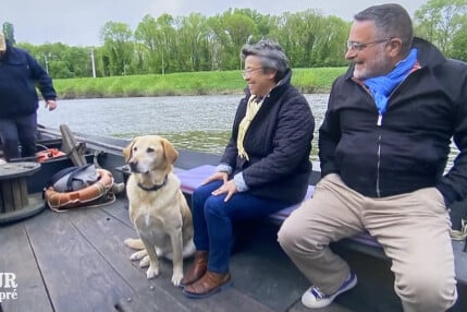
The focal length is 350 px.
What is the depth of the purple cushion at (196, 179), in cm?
245.3
